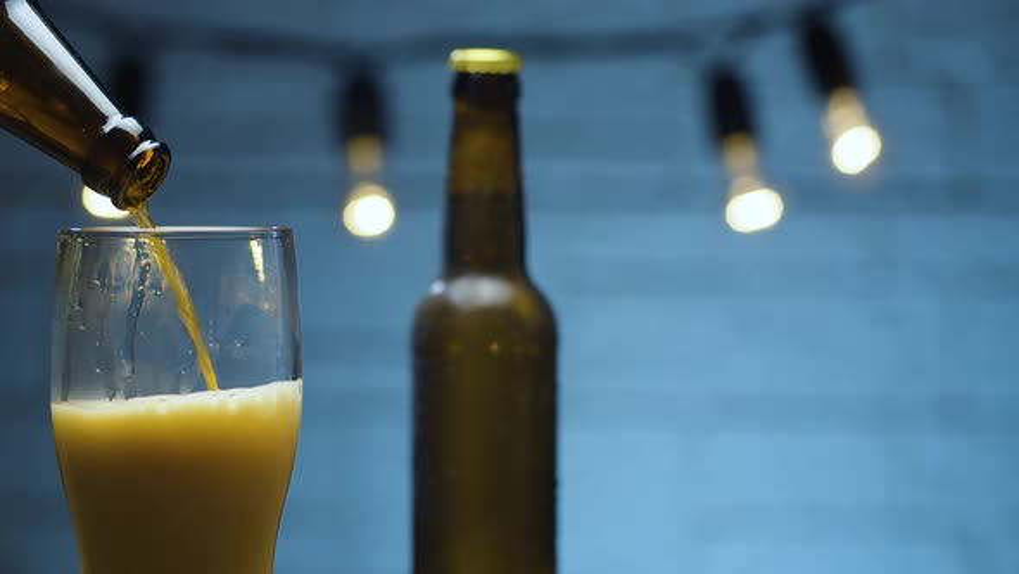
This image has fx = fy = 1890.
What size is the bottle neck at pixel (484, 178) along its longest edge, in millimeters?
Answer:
Approximately 87 millimeters
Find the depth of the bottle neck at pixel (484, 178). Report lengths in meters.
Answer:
Approximately 0.843 meters
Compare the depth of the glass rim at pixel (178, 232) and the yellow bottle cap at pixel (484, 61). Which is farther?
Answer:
The yellow bottle cap
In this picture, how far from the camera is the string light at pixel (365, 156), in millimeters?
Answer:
Approximately 1348 millimeters
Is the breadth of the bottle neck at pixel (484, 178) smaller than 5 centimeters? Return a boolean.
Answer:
True
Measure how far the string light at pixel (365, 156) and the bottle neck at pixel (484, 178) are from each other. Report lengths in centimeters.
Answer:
Approximately 51.5 centimeters
